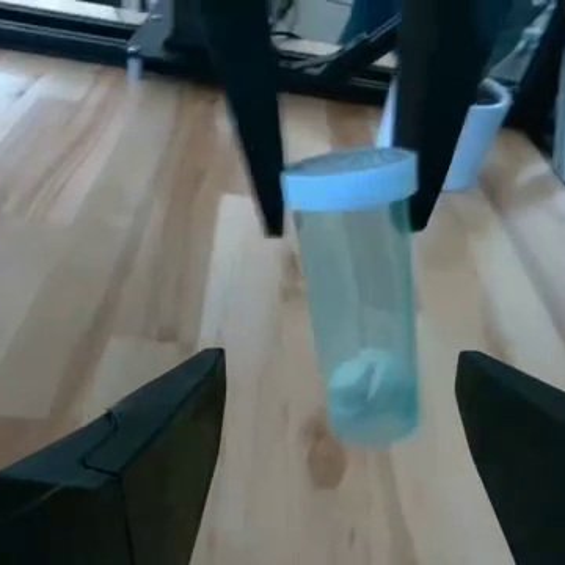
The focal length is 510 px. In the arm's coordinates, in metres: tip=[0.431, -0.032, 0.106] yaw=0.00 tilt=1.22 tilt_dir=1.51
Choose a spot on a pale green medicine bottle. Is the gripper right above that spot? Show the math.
Pale green medicine bottle: pixel (349, 187)
Going straight down, the gripper lands at: (352, 375)
Error right in the image ≈ -0.008 m
Error up in the image ≈ 0.014 m
Image right, in the arm's axes = (cos(yaw), sin(yaw)) = (cos(0.00), sin(0.00)) = (1.000, 0.000)
Image up, in the arm's axes = (-sin(yaw), cos(yaw)) = (0.000, 1.000)
Move = error right × image right + error up × image up = -0.008 × (1.000, 0.000) + 0.014 × (0.000, 1.000) = (-0.008, 0.014) m
New position = tip + move = (0.431, -0.032) + (-0.008, 0.014) = (0.423, -0.018) m
Distance to move = √((-0.008)² + 0.014²) = 0.016 m
Lined up (within 0.02 m)? 0.016 < 0.02, so yes
